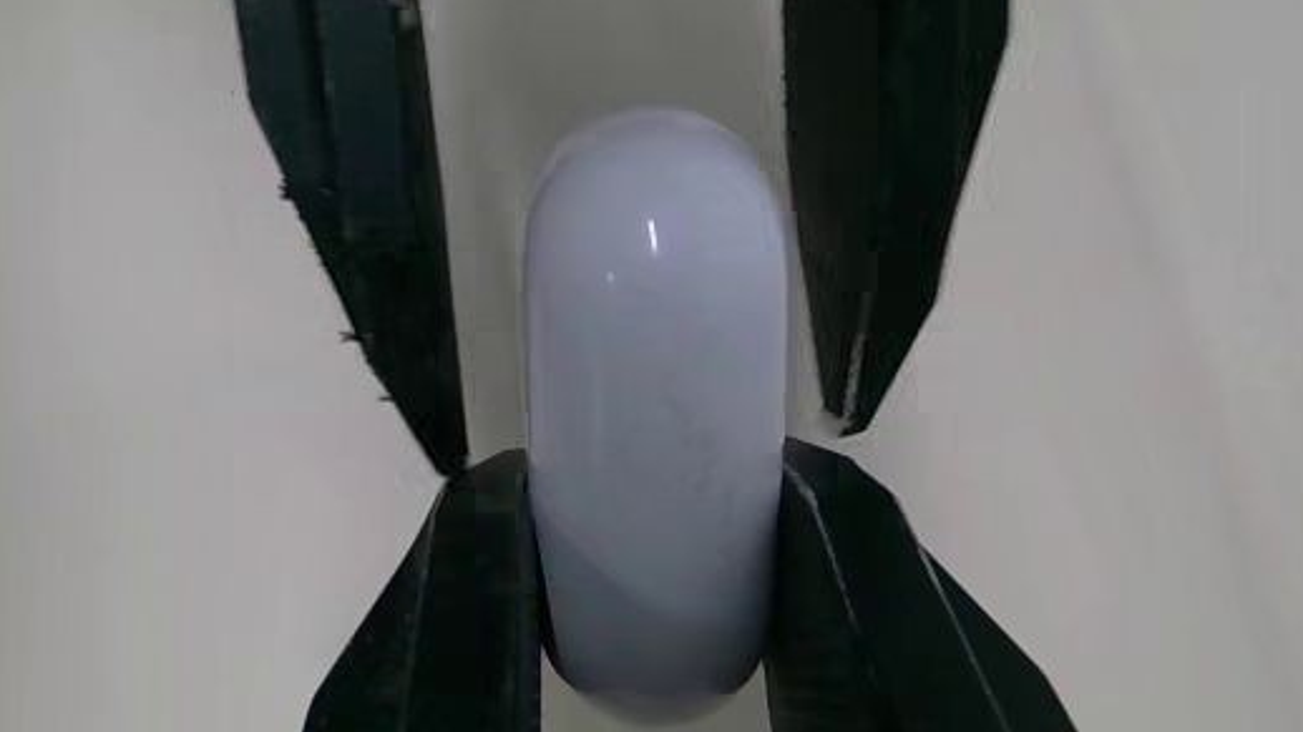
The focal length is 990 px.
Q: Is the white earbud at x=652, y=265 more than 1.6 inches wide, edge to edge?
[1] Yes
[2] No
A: 2
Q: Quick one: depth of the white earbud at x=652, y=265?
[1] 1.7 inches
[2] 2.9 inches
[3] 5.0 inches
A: 2
